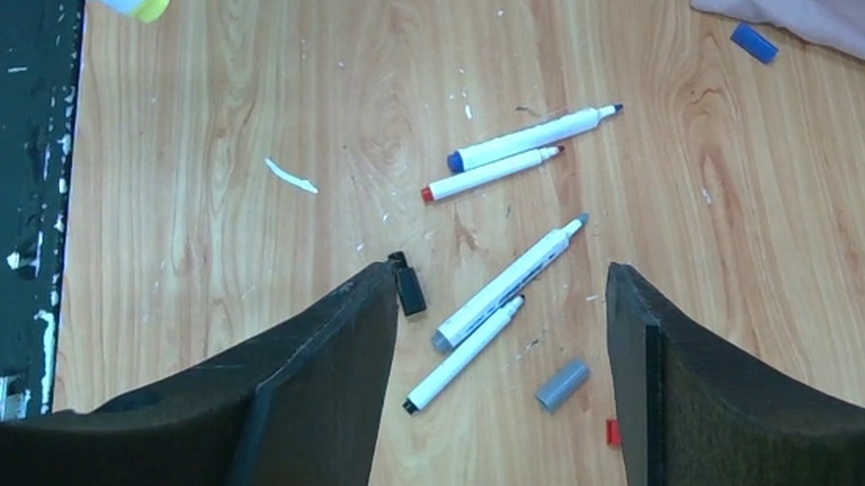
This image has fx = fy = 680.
The gripper is over the yellow cap near x=152, y=7 and must go to the grey cap near x=568, y=380. Which way across the image should it move, right or left?
Right
Explaining to a person looking back at the camera: is the grey cap near x=568, y=380 on their left or right relative to the yellow cap near x=152, y=7?
Left
